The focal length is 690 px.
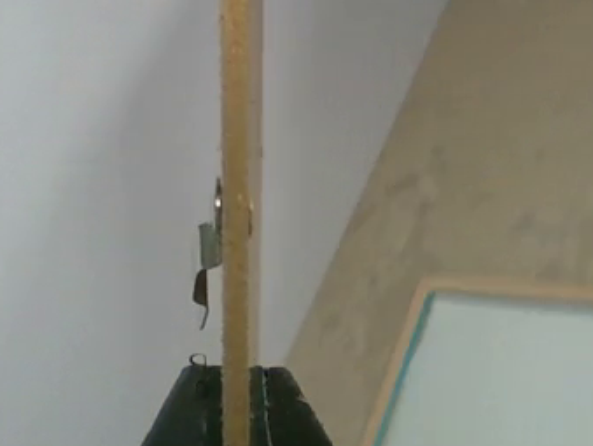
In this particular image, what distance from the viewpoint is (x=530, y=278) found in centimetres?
61.6

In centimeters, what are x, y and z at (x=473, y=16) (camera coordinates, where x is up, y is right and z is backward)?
(26.4, 22.5, -87.8)

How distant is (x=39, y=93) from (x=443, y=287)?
0.417 metres

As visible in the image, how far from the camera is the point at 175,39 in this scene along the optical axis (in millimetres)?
676

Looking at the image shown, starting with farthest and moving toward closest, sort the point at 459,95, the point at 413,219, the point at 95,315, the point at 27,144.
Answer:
1. the point at 459,95
2. the point at 413,219
3. the point at 95,315
4. the point at 27,144

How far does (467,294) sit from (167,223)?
0.294 meters

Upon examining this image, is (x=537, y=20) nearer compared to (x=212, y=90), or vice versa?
(x=212, y=90)

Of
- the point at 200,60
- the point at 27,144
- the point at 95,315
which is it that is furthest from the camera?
the point at 200,60

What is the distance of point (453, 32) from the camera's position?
2.917 ft

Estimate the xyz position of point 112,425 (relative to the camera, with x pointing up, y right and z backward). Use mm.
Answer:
(-191, -174, -646)

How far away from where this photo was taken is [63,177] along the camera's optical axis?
1.984ft

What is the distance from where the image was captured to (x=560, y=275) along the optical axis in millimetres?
600

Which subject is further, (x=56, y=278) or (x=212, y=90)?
(x=212, y=90)

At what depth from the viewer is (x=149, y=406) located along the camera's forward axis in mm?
671

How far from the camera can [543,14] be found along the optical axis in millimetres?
788

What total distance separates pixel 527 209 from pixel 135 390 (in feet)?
1.339

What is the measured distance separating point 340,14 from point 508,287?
0.388 m

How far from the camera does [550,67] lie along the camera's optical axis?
2.419 feet

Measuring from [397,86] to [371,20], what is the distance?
92mm

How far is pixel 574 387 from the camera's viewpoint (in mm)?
541

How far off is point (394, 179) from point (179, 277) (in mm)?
282

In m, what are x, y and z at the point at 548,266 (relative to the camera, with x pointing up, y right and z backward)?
(-0.036, 0.214, -0.612)
